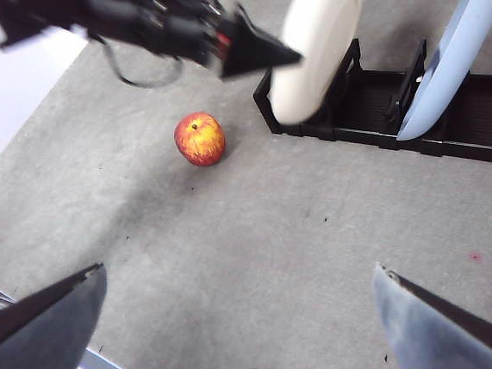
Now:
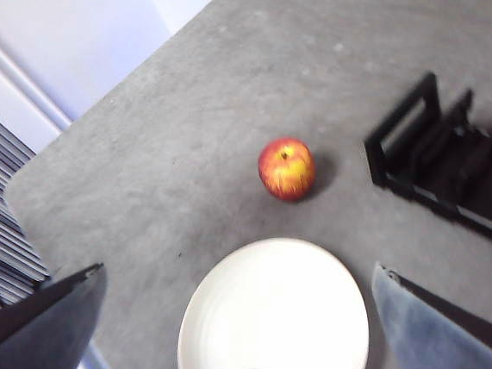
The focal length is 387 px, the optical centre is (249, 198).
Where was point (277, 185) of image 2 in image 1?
[195, 152]
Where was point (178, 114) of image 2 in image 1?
[94, 127]
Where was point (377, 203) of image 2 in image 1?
[278, 145]
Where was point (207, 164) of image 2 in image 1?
[132, 159]
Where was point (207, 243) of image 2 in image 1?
[149, 220]
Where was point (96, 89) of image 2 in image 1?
[4, 140]
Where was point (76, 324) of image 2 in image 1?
on the gripper
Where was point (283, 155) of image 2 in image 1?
[194, 126]
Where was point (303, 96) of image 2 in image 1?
[201, 84]
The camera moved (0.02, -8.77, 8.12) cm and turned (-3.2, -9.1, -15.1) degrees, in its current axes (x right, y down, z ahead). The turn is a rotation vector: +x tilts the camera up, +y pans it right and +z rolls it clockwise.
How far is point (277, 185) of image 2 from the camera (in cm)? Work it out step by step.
Match in image 1: (195, 152)
Lens distortion: small
With the camera's turn undone = (195, 152) rotated by (3.2, 9.1, 15.1) degrees = (273, 126)
Parallax in y = 126 − 185 = -59 px
Pixels from centre = 126 − 198 = -72 px
Depth = (focal length × move down − pixels from centre × move ahead) ÷ parallax = (387 × (-8.77) − (-72) × 8.12) ÷ (-59) = (-3393.99 − (-584.64)) ÷ (-59) = -2809.35 ÷ (-59) = 47.6 cm
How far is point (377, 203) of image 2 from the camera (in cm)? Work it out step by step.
Match in image 1: (278, 145)
Lens distortion: small
With the camera's turn undone = (278, 145) rotated by (3.2, 9.1, 15.1) degrees = (357, 139)
Parallax in y = 139 − 203 = -64 px
Pixels from centre = 139 − 198 = -59 px
Depth = (focal length × move down − pixels from centre × move ahead) ÷ parallax = (387 × (-8.77) − (-59) × 8.12) ÷ (-64) = (-3393.99 − (-479.08)) ÷ (-64) = -2914.91 ÷ (-64) = 45.5 cm
